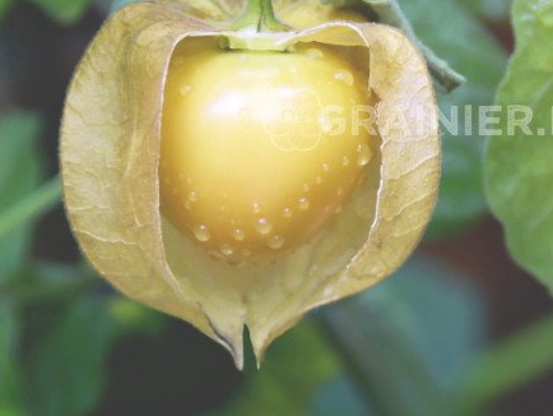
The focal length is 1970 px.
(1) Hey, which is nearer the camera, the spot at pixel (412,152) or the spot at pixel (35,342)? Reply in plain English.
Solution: The spot at pixel (412,152) sits closer.
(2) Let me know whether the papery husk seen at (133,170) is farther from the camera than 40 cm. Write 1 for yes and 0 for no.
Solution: 0
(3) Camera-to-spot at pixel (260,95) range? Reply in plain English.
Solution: I'd say 16.1 cm.
